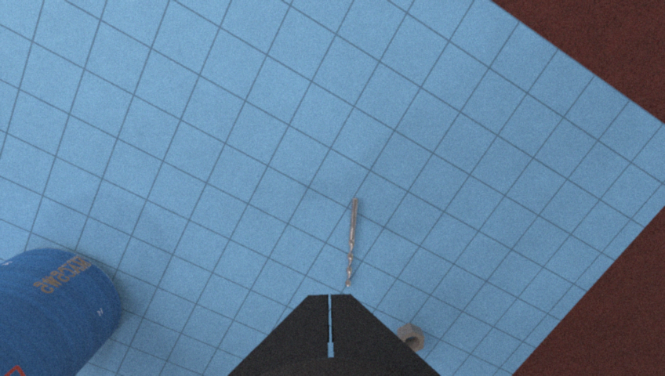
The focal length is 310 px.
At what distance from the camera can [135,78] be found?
0.16 metres

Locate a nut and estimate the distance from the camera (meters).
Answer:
(412,331), 0.201 meters

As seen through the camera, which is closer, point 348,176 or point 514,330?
point 348,176

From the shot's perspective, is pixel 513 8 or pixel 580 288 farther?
pixel 513 8

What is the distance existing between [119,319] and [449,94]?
9.55 inches

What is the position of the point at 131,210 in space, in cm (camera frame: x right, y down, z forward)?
(-11.9, 1.3, 18.2)

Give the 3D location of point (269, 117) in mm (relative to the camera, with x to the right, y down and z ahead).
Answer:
(-35, -39, 169)

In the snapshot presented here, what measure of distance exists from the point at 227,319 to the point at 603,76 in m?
1.02

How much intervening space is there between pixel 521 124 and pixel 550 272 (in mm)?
102

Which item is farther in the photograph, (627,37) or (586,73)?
(627,37)

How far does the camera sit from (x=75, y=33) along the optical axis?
155mm

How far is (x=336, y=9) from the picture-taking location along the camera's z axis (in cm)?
15.5

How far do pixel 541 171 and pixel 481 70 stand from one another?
7.0 cm

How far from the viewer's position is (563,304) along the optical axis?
0.683 ft

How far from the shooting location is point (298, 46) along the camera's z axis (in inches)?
6.28

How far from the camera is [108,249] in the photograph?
0.620ft

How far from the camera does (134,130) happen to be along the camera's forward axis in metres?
0.17

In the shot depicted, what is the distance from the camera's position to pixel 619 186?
18.5 cm
